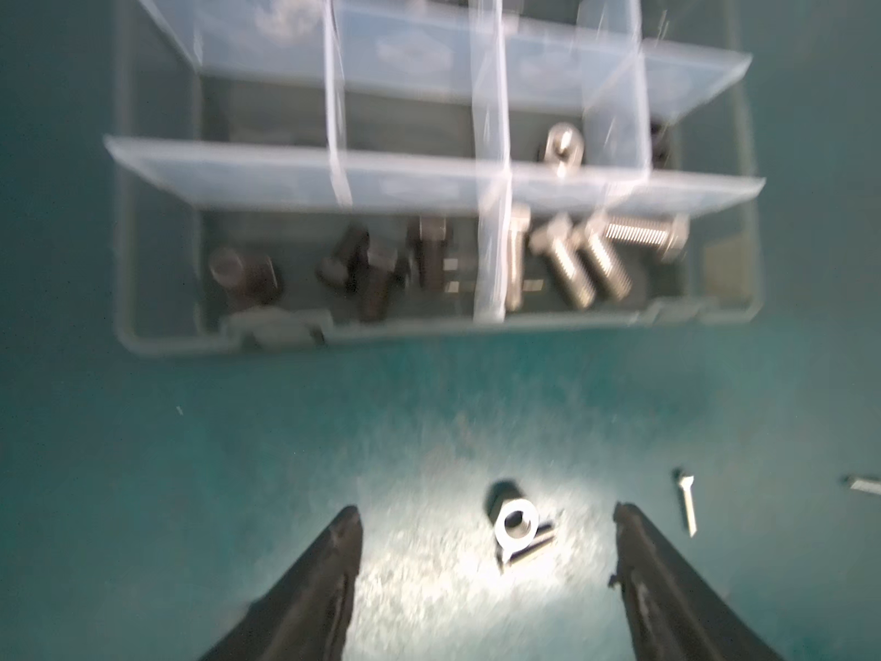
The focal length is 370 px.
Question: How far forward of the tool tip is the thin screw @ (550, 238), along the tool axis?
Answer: 0.141 m

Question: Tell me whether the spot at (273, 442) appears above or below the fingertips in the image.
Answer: above

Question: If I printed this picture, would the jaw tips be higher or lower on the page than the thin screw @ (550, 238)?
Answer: lower

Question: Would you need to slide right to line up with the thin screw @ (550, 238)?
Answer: yes

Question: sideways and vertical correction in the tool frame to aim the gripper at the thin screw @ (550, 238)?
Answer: right 0.037 m and up 0.033 m

